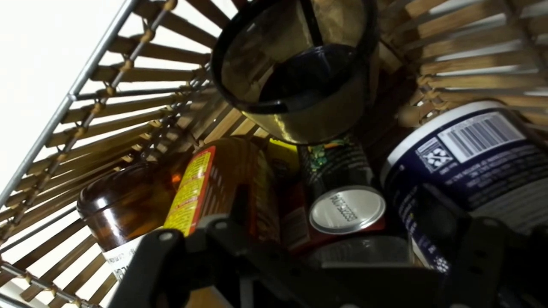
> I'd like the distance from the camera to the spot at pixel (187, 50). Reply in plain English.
Looks like 0.181 m.
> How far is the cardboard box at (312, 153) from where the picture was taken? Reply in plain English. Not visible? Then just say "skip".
skip
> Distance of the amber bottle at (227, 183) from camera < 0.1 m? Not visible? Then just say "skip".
No.
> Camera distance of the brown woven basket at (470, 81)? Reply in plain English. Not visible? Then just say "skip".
It's roughly 0.184 m from the lens.
